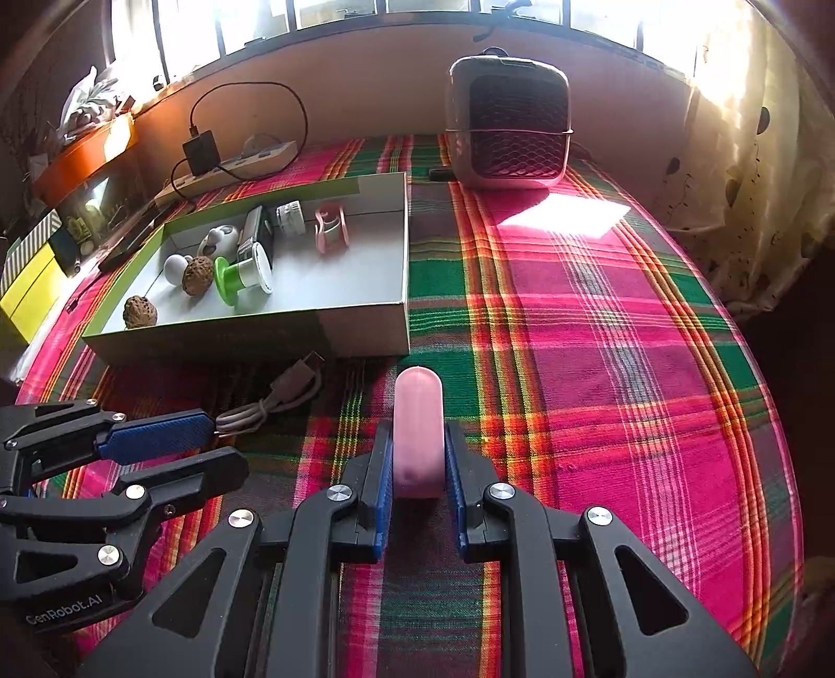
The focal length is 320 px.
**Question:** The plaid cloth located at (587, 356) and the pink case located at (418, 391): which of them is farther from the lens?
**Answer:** plaid cloth

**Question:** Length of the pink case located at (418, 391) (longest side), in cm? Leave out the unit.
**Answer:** 4.8

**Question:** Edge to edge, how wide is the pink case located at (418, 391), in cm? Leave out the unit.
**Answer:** 1.7

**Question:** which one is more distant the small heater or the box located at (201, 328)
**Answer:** small heater

